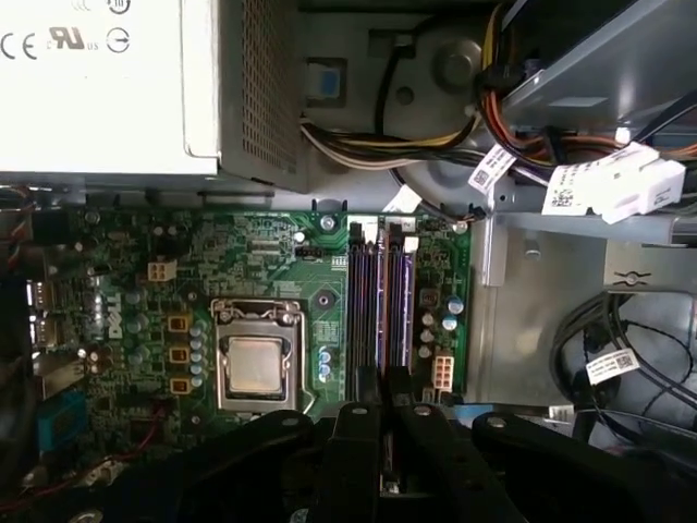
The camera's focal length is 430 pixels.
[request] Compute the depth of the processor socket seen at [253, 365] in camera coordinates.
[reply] 24.3 cm
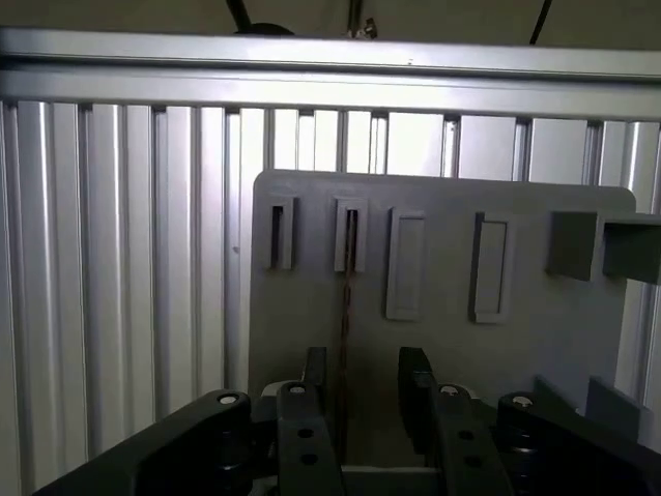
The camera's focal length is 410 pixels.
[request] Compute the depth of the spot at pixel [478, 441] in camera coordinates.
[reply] 8.5 cm
